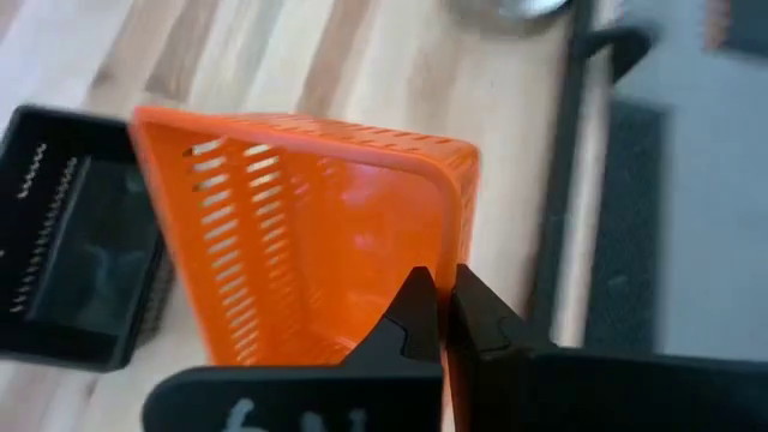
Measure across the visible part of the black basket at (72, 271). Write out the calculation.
Physical span ≈ 17.0 cm
Edge pixels: (87, 115), (87, 369)
Apparent span = 369 - 115 = 254 px
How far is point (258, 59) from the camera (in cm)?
36.3
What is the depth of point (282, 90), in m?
0.358
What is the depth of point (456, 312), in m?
0.076
